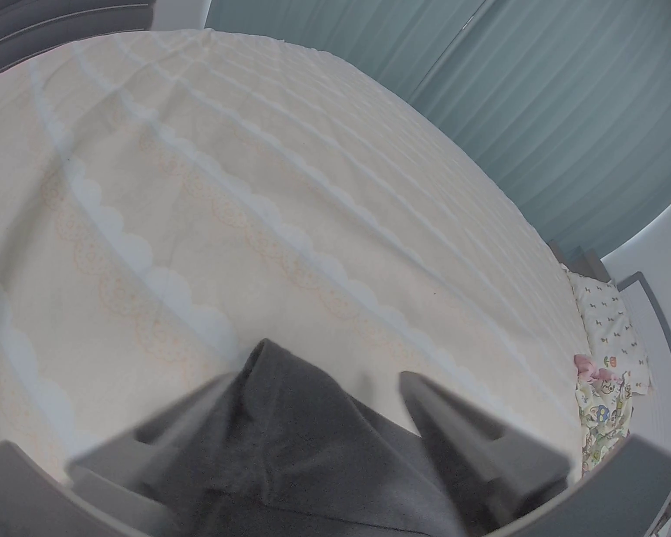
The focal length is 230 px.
Query: From the camera's point of view, which is nearer: the spot at pixel (382,204) or the spot at pixel (328,246)? Reply in plain English.
Result: Of the spot at pixel (382,204) and the spot at pixel (328,246), the shallower in depth is the spot at pixel (328,246).
Query: How far into the scene is the spot at pixel (122,284), counting from the camera? Reply in plain English.
Result: The photo places the spot at pixel (122,284) at a depth of 8.0 cm.
Query: Depth to the spot at pixel (392,332), please. Reply in plain English.
Result: The spot at pixel (392,332) appears at a camera distance of 14.9 cm.
Query: Is the spot at pixel (428,268) at a shallower depth than the spot at pixel (119,291)? Write 1 for yes and 0 for no.
Result: 0
